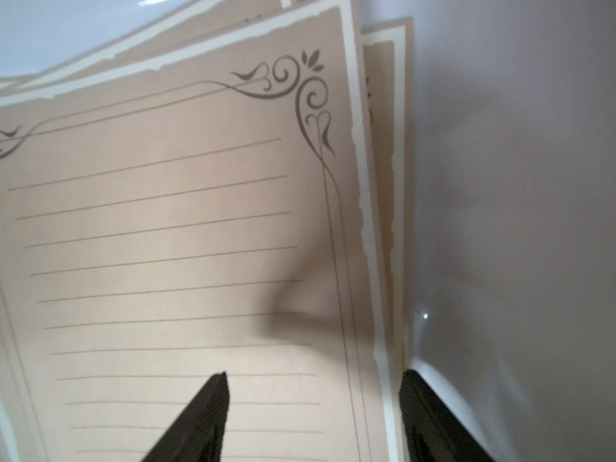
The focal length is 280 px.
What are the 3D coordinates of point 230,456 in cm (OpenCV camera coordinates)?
(-3.3, 8.8, 12.1)

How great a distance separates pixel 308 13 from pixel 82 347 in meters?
0.153

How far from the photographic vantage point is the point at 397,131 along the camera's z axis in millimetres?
89

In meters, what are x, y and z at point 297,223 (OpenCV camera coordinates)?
(-0.004, -0.003, 0.098)

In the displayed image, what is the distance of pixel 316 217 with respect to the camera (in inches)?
3.78

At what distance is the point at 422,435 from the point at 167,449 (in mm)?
65

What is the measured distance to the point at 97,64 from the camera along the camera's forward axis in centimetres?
10.2

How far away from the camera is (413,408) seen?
3.31 inches

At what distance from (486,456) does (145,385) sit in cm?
12.5

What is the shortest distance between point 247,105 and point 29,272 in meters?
0.117

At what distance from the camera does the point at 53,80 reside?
0.106m

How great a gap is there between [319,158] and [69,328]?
0.128 meters

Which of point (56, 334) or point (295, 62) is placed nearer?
point (295, 62)

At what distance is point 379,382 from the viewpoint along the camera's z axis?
0.101 metres

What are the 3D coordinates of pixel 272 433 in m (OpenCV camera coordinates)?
(-0.014, 0.075, 0.115)

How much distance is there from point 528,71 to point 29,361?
219 millimetres

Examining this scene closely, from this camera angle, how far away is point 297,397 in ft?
0.361

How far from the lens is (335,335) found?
10.2 cm

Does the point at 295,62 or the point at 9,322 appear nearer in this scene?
the point at 295,62

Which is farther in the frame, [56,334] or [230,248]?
[56,334]

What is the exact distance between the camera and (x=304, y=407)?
0.361ft
